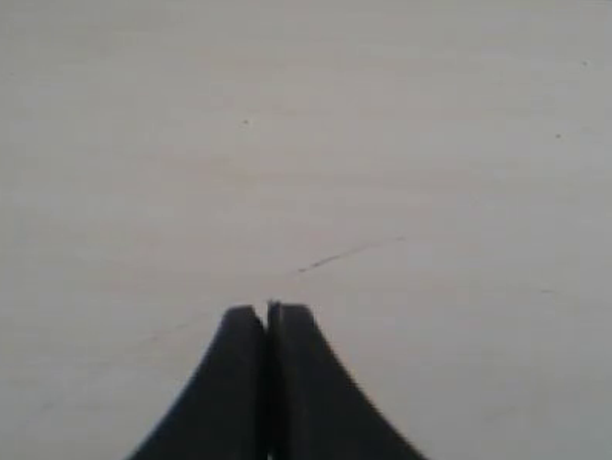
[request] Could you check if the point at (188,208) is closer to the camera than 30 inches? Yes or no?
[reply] yes
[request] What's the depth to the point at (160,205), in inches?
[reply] about 17.1 inches
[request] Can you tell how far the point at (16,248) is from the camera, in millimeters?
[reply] about 401 millimeters
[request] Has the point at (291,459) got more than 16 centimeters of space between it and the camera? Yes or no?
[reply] no
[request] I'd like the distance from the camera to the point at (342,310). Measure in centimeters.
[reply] about 37.9 centimeters
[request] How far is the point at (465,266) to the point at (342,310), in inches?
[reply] about 2.9 inches
